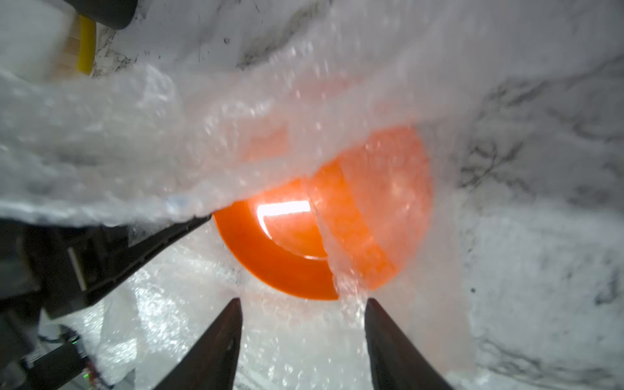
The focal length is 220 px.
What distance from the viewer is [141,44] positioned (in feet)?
0.852

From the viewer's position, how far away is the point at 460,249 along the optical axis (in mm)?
146

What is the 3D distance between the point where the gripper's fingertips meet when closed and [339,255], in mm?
91

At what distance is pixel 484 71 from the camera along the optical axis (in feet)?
0.430

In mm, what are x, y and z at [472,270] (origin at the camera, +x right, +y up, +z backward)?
(111, -50, -144)

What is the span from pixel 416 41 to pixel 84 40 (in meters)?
0.399

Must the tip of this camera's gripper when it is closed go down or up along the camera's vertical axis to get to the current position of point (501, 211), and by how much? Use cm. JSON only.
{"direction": "up", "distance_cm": 3.8}

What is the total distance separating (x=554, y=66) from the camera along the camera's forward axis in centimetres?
11.9

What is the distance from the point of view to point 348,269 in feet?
0.587

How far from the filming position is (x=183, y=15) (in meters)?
0.227

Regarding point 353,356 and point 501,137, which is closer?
point 501,137

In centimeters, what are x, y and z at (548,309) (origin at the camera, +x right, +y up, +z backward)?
(14.6, -6.7, -13.0)

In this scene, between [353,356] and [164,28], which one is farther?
[164,28]

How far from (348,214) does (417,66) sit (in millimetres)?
108

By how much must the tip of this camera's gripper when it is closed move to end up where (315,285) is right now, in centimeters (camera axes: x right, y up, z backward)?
(0.8, -2.5, -8.8)

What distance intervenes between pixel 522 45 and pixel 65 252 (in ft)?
0.826

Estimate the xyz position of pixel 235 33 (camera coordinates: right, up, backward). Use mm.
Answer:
(-64, 135, -203)

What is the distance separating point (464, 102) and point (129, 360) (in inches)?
21.67

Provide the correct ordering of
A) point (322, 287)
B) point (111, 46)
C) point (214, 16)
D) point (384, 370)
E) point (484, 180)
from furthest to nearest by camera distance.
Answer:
point (111, 46) → point (214, 16) → point (322, 287) → point (484, 180) → point (384, 370)

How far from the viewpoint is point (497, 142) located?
0.132m

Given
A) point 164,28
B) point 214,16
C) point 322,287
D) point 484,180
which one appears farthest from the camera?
point 164,28

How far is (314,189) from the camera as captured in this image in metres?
0.185

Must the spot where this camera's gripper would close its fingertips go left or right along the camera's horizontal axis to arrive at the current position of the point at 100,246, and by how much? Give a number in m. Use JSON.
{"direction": "left", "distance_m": 0.100}

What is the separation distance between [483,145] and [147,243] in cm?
20.6

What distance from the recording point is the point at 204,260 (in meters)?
0.255

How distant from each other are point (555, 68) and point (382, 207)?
0.117 metres

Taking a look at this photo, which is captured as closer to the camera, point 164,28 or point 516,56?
point 516,56
